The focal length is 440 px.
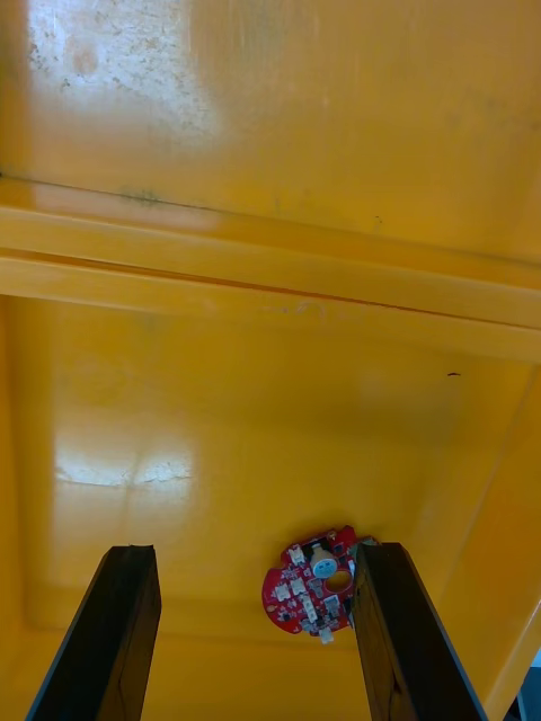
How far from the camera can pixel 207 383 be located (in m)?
0.255

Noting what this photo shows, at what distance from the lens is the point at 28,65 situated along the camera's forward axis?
194 mm

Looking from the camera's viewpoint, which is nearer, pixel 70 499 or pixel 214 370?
pixel 214 370

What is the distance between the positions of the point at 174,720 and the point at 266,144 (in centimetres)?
36.2

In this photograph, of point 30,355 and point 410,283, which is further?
point 30,355

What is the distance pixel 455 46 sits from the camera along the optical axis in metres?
0.197

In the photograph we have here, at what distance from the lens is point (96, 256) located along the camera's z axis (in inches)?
6.40

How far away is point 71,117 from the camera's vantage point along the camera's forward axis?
0.663 ft

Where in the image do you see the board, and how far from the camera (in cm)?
(310, 584), 29.5 cm

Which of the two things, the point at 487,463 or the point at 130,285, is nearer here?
the point at 130,285

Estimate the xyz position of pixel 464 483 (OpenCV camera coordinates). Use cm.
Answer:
(13.4, 8.8, 28.7)

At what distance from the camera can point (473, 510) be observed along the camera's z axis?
0.296m

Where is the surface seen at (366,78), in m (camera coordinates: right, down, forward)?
(0.049, -0.124, 0.200)

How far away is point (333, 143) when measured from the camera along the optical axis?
210mm

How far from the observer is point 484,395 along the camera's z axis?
264mm

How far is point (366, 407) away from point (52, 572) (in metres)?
0.244

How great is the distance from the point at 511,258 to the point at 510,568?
0.184m

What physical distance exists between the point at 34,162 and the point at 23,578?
272mm
